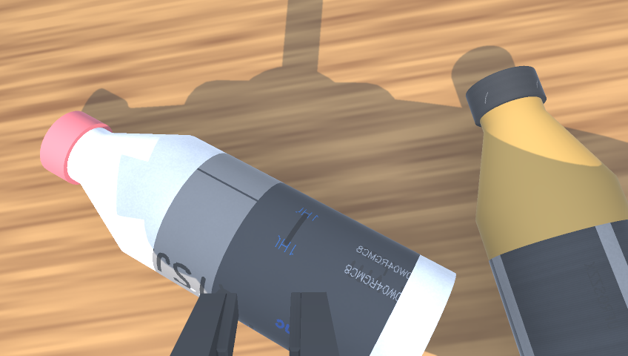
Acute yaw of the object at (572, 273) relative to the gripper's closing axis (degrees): 77°
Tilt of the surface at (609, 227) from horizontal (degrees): 19°
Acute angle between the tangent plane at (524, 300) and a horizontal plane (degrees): 60°
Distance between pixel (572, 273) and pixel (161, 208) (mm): 148mm
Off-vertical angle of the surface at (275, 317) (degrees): 46°
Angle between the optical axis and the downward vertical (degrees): 17°
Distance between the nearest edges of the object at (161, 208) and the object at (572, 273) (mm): 15mm
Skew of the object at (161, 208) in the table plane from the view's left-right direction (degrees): 29°
